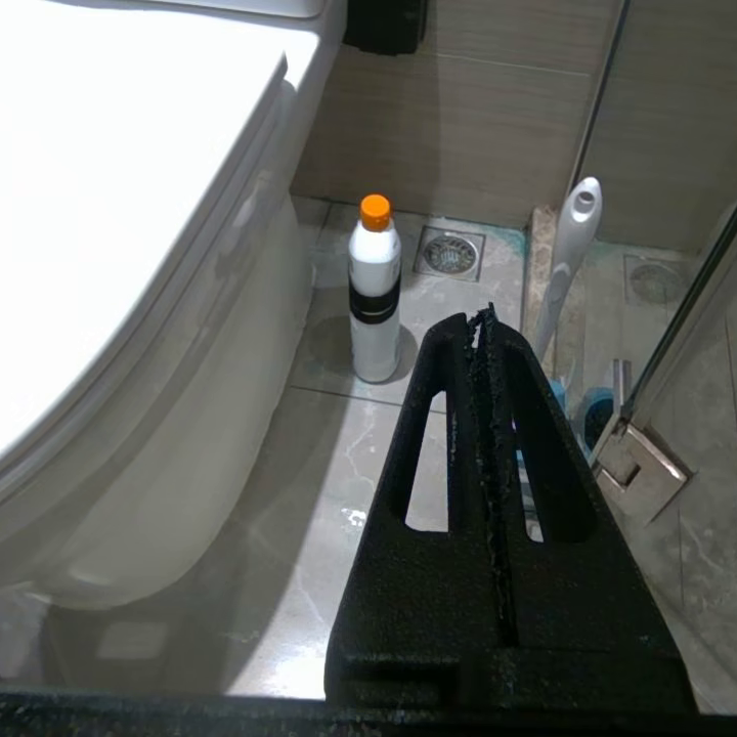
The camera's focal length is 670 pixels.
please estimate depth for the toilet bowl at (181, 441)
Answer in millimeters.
Around 662 millimeters.
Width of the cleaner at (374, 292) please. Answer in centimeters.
Just about 5.9 centimeters.
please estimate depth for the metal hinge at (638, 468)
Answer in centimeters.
The metal hinge at (638, 468) sits about 50.3 centimeters away.
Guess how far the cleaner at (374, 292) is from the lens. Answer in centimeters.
Roughly 74.4 centimeters from the viewpoint.
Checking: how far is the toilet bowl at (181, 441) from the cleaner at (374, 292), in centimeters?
My estimate is 25.9 centimeters.
